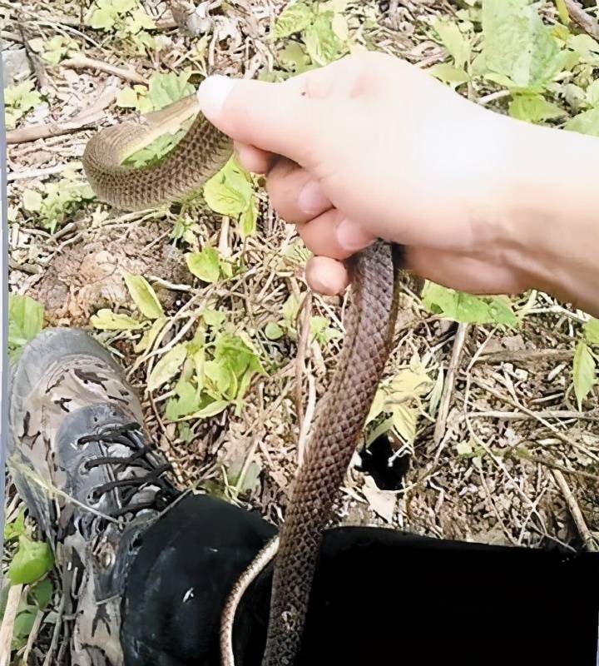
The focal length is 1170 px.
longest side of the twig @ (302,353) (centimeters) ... 15.0
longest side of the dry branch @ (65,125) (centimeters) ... 11.1
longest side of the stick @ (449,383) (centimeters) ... 11.4
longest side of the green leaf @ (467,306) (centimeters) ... 8.9
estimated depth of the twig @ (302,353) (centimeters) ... 106.8
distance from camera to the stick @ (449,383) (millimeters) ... 1086
